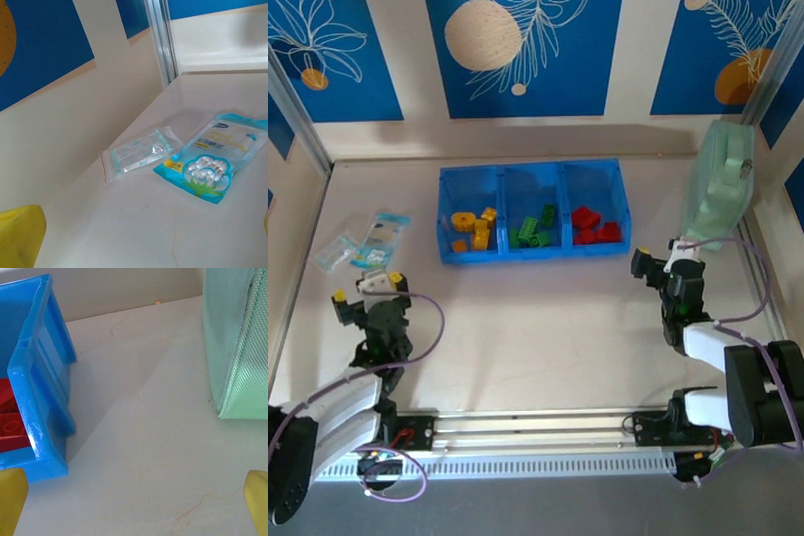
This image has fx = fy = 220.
(1) How far must the end effector move forward until its tips are level with the blue-printed packet at pixel 223,153?
Solution: 17.2 centimetres
(2) Where does the blue-printed packet at pixel 223,153 sit laterally compared with the fingertips?
Solution: Right 9.0 centimetres
